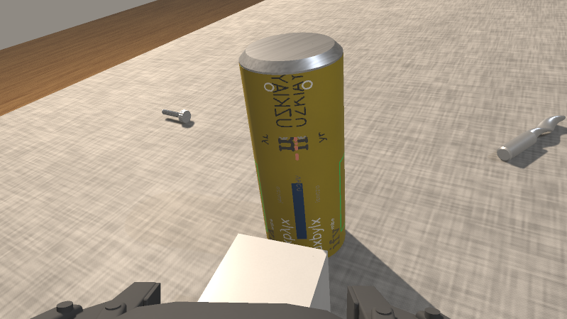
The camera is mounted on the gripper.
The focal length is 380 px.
Input: Along the tool's pointing axis, how far past the tip is the bolt? Reply in plain English.
Output: The approach-axis offset between the TCP and the bolt is 28.1 cm.
Input: Which way should you move, and how far in each direction, so you point directly at the can? Reply in plain English.
Output: Aligning the claw with the can in the end effector's frame takes 1.9 cm right and 6.1 cm up.
Input: Operator question: how far should I jog the arm left/right and up/down to center on the bolt? Reply in plain English.
Output: Depth aside, aligning with the bolt needs a move of 10.0 cm left and 7.7 cm up.
